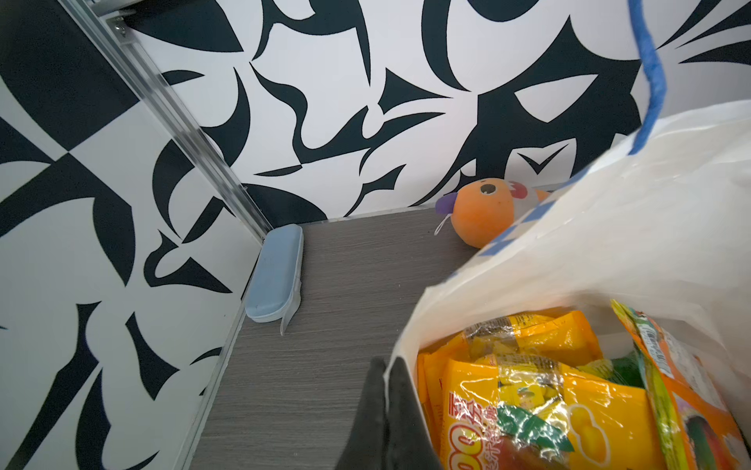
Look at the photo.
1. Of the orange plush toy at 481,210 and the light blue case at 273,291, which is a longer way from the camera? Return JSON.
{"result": "light blue case"}
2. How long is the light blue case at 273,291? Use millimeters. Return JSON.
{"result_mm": 175}
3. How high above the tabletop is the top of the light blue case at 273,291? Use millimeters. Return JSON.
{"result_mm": 38}
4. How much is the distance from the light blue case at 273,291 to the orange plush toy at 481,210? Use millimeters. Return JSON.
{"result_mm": 345}
